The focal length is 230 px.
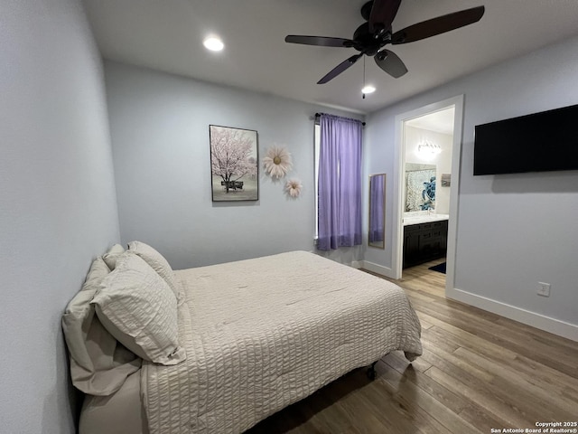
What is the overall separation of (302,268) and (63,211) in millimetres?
1750

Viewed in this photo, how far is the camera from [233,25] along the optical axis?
181cm

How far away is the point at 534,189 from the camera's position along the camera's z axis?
7.42 ft

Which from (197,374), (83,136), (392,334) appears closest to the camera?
(197,374)

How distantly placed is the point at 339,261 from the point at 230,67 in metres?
3.12

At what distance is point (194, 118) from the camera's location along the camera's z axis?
8.71ft

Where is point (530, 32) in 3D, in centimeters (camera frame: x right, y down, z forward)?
(200, -153, 191)

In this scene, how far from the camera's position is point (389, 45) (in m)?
2.10

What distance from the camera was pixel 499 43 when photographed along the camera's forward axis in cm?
207

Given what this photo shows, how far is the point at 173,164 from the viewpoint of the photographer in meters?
2.59

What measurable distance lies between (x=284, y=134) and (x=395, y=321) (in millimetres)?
2613

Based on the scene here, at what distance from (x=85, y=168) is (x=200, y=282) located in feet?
3.68

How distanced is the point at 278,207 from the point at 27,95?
8.64 feet

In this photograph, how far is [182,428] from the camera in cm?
99

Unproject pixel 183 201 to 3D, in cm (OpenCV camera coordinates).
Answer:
(-122, -18, 268)

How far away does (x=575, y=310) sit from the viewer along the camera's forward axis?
208cm

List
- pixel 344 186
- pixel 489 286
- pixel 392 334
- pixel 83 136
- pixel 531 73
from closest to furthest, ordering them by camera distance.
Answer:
pixel 83 136
pixel 392 334
pixel 531 73
pixel 489 286
pixel 344 186

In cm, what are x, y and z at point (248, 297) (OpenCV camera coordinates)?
(-29, 57, 165)

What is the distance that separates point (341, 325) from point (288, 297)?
404mm

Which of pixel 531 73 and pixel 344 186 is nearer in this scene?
pixel 531 73

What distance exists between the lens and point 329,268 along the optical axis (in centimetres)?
218

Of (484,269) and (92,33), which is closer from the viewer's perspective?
(92,33)

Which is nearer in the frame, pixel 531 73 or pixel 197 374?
pixel 197 374
